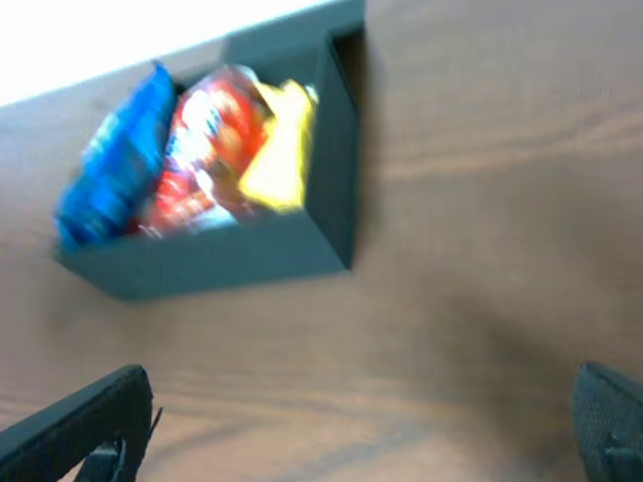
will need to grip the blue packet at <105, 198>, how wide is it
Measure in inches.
2.2 inches
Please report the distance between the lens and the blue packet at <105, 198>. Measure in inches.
11.8 inches
